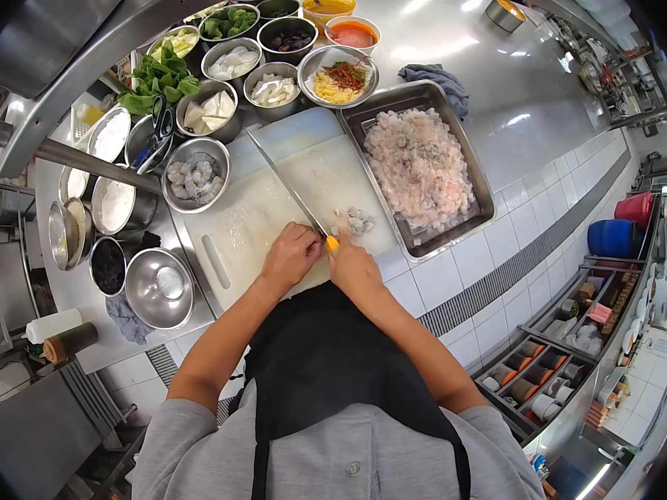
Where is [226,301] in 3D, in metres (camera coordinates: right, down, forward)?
(-0.222, 0.107, 0.491)

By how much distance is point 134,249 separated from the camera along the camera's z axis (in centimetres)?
48.9

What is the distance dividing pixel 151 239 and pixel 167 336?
24.5cm

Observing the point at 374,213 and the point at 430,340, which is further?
the point at 374,213

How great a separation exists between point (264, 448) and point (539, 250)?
8.202 feet

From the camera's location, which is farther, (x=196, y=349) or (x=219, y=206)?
(x=219, y=206)

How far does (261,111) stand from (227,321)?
43.3 centimetres

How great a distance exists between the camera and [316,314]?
0.484 m

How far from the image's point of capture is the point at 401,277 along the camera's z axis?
65.14 inches

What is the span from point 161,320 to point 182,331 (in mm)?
118

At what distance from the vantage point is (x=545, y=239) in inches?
68.69

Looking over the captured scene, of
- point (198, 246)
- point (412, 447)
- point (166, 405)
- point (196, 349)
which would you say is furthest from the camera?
point (198, 246)

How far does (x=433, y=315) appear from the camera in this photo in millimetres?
1840

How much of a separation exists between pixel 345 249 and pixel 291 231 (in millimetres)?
101

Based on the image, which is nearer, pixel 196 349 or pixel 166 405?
pixel 166 405

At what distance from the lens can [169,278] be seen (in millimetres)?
497

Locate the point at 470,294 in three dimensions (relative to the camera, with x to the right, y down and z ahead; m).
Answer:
(1.146, 0.369, 1.891)

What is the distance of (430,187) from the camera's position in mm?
502

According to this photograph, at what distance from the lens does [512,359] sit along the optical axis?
133.6cm

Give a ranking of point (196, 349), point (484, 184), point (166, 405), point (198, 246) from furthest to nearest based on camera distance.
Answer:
point (484, 184) > point (198, 246) > point (196, 349) > point (166, 405)

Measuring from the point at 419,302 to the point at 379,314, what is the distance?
50.98 inches

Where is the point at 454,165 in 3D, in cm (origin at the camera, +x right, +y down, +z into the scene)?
(28.8, -20.2, 53.5)

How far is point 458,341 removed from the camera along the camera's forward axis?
1.588 metres
